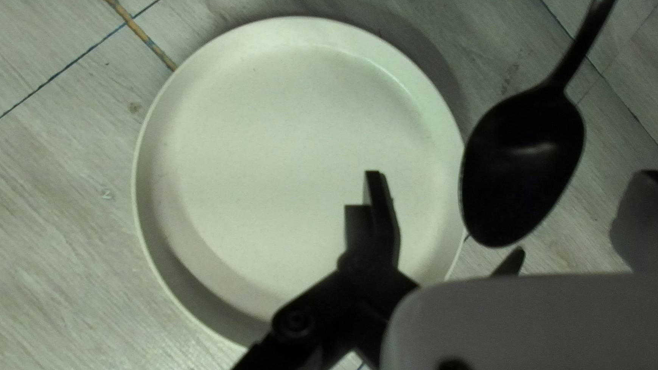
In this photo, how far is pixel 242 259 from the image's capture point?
30.0 centimetres

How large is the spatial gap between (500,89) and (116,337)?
374mm

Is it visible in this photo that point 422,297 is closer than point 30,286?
Yes

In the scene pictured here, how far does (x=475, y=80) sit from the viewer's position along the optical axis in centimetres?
37.3

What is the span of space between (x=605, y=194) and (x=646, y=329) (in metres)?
0.390

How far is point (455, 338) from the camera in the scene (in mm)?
72

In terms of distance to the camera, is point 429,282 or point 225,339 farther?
point 429,282

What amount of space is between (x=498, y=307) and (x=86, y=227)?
283 mm

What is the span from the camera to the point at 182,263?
286 millimetres

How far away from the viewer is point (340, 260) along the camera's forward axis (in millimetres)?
110

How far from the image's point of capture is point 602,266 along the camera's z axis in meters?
0.387

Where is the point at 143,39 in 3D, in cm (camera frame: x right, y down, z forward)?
(-13.8, -10.8, 30.3)

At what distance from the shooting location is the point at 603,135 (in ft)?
1.324

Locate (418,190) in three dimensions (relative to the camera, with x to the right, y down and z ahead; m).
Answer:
(0.075, 0.005, 0.341)

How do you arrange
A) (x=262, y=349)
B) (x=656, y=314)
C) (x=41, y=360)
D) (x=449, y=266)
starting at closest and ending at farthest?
1. (x=656, y=314)
2. (x=262, y=349)
3. (x=41, y=360)
4. (x=449, y=266)

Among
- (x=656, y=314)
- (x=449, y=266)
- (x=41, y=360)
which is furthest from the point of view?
(x=449, y=266)

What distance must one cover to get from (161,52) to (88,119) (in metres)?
0.071

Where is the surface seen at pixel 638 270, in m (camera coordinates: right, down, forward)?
(0.104, 0.029, 0.135)

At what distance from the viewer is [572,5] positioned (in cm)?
41.1

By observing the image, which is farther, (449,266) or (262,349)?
(449,266)

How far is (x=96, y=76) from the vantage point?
29.0cm

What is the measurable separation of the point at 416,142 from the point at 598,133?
202 mm

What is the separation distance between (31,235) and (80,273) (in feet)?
0.130
